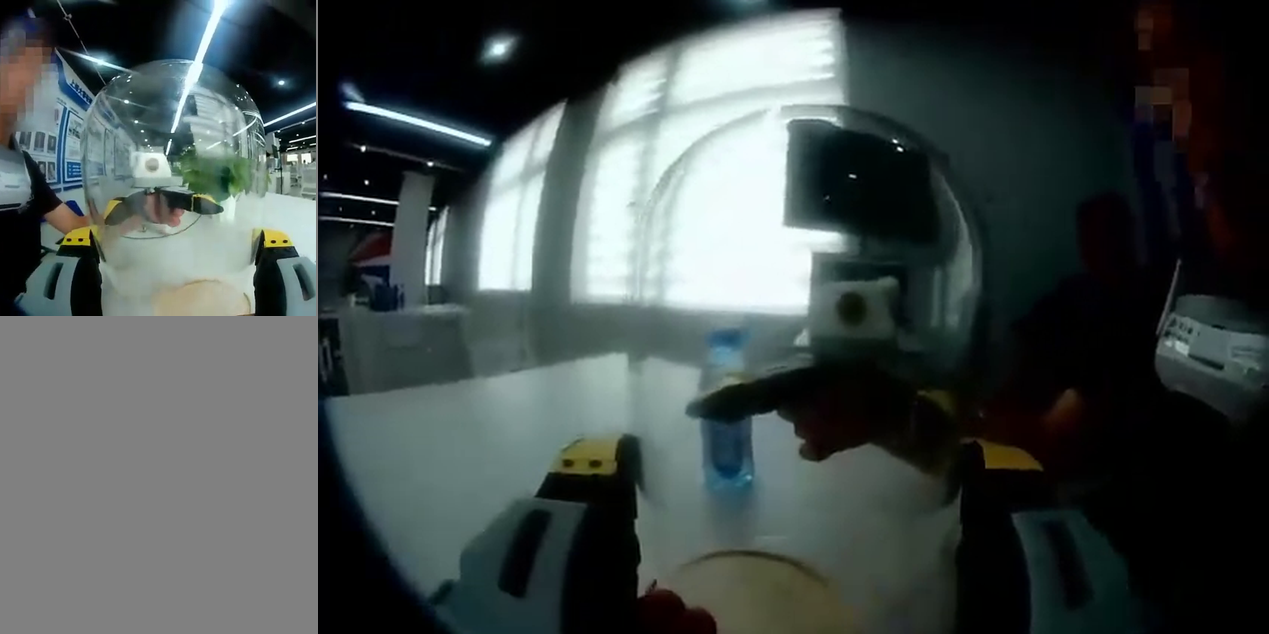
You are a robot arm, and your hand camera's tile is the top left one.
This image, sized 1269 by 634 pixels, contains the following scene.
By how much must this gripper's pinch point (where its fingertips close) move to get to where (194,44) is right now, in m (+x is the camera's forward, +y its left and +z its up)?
(1.459, -0.459, 1.844)

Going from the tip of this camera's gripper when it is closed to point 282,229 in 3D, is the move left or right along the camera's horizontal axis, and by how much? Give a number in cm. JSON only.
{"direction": "right", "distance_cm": 40.6}

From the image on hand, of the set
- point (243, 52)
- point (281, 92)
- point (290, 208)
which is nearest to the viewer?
point (290, 208)

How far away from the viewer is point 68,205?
5.571ft

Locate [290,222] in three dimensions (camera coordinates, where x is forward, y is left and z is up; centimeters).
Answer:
(32.3, -52.1, -26.3)

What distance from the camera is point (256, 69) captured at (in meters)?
1.719

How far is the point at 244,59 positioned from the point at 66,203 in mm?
3679

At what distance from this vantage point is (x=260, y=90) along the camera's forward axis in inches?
87.18

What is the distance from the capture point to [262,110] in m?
2.861

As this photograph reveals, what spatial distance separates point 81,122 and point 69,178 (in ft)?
3.309

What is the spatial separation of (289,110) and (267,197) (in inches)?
138.61

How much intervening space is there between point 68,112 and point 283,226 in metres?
2.551

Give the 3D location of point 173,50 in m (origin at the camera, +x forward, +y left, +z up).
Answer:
(1.796, -0.183, 1.788)

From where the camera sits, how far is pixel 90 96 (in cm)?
241.4

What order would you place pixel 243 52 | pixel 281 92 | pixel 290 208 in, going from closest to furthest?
pixel 290 208
pixel 243 52
pixel 281 92

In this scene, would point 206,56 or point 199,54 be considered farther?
point 206,56

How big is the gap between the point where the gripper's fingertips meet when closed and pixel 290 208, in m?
0.775

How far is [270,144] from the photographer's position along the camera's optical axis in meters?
3.165

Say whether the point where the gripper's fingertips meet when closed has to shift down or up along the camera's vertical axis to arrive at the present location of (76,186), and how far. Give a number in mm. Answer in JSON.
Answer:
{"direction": "down", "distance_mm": 397}

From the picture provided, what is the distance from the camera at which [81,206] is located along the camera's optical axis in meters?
2.068

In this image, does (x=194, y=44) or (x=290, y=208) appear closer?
(x=290, y=208)

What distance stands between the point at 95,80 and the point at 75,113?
97.2cm

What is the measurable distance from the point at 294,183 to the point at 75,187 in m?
5.460

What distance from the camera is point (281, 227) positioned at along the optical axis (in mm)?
312

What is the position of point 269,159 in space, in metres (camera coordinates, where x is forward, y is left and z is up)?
(2.814, -2.916, -0.025)

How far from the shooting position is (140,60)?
6.917 feet

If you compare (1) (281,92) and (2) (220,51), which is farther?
(1) (281,92)
